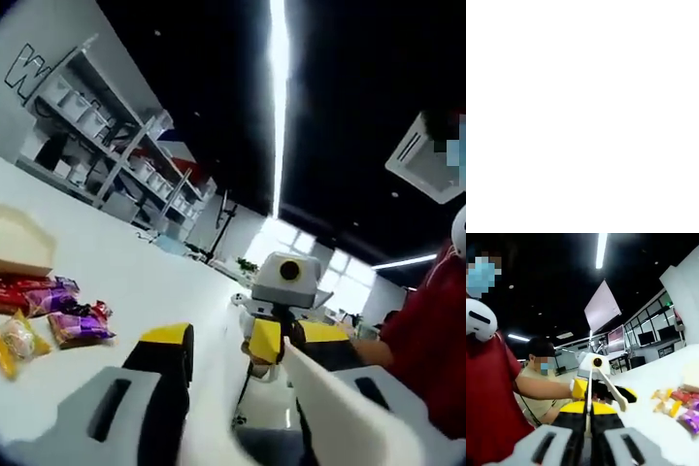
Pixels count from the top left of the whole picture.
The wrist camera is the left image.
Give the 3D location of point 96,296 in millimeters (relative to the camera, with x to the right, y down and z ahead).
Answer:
(-226, 104, 273)

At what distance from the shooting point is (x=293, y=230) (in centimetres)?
561.2

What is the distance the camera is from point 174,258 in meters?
1.19

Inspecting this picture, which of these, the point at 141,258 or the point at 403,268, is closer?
the point at 141,258

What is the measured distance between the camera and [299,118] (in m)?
2.14

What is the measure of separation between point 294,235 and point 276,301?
5597 mm

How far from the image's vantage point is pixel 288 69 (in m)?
1.51

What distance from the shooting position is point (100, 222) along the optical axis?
2.780 ft

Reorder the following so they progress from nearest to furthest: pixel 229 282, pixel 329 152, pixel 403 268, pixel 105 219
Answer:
pixel 105 219 < pixel 229 282 < pixel 329 152 < pixel 403 268

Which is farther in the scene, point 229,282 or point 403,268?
point 403,268

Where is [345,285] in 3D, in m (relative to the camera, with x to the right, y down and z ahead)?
(2.986, 1.417, 4.768)

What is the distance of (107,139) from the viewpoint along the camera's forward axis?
7.629ft

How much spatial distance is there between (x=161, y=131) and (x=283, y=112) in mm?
1729

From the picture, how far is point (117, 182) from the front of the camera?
2861 mm

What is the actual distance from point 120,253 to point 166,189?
117.81 inches

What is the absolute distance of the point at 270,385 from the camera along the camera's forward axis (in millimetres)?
279

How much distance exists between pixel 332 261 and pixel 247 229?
2.57 m

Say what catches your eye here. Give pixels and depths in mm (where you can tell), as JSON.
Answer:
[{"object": "beige hexagonal container", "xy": [5, 236]}, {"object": "white table", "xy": [119, 263], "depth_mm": 514}]
